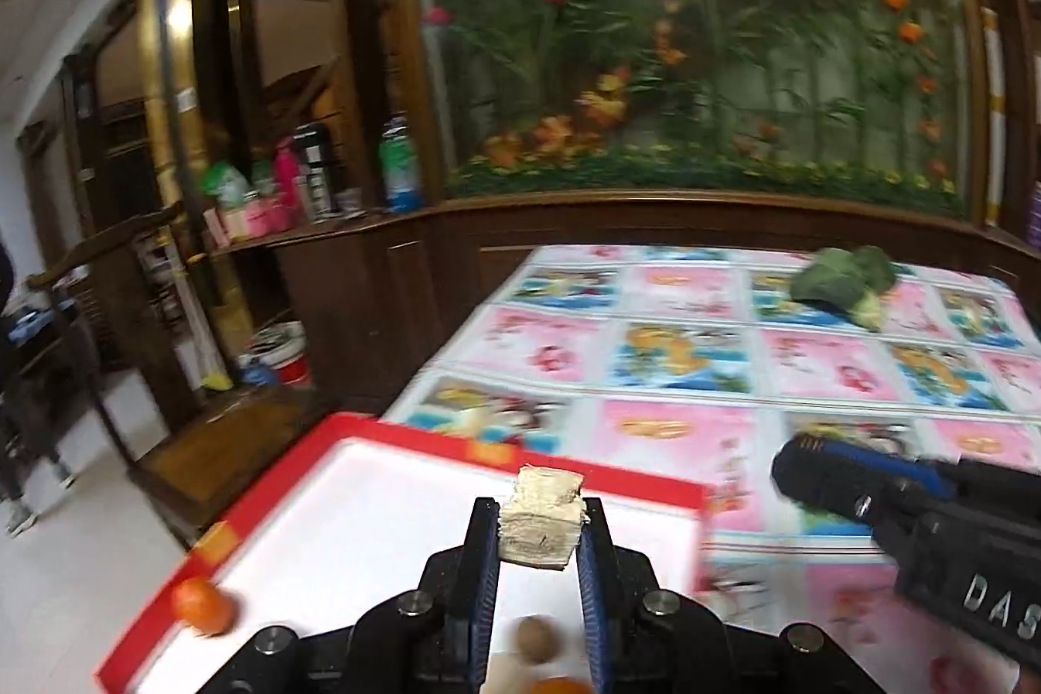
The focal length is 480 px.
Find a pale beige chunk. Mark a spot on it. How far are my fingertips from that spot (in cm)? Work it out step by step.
Where the fingertips would meet: at (537, 512), depth ~ 13.1 cm
Pale beige chunk: at (544, 518), depth ~ 10.5 cm
Ahead = object depth - fingertip depth = 10.5 - 13.1 = -2.6 cm
Right of the fingertips ~ 0.2 cm
Down from the fingertips ~ -0.5 cm
Total distance = sqrt(ahead**2 + right**2 + down**2) = sqrt((-2.6)**2 + 0.2**2 + (-0.5)**2) = 2.7 cm
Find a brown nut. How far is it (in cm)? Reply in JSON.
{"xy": [537, 638], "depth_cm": 18.1}
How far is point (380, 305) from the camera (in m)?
1.47
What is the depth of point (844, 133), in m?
1.04
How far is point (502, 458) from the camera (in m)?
0.29
